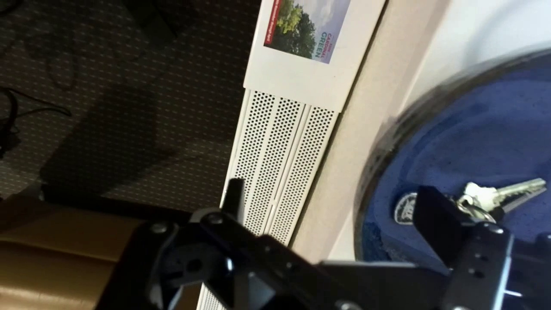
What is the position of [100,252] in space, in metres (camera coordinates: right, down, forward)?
(-0.560, 0.307, 1.013)

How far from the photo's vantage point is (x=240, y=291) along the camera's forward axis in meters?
0.10

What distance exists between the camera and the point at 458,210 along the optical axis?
0.13m

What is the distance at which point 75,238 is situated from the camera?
1049 mm

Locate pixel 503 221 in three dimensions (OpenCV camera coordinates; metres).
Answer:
(0.157, 0.045, 0.218)

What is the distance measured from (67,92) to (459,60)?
119.2 centimetres

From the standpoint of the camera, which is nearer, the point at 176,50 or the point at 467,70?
the point at 467,70

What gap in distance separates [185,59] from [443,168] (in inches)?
36.81

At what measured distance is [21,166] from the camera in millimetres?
1196

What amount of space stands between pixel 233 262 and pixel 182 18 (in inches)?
38.80

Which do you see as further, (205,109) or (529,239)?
(205,109)

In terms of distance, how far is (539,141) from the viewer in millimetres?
194

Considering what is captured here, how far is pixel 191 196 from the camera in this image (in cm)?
125.5

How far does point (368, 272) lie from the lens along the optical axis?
0.09 meters

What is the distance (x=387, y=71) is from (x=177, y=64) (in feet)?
2.84

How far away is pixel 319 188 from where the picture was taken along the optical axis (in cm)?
43.7

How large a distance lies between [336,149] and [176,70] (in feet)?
2.56

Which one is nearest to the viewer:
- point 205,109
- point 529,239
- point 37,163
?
point 529,239

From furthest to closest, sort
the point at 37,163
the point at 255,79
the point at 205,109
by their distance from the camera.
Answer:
the point at 37,163 → the point at 205,109 → the point at 255,79

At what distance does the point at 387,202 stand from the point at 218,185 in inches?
41.49

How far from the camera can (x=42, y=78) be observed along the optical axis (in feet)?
3.39

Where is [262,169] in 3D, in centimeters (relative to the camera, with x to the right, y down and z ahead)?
(-1.8, 1.8, 43.7)

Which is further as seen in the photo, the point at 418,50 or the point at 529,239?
the point at 529,239
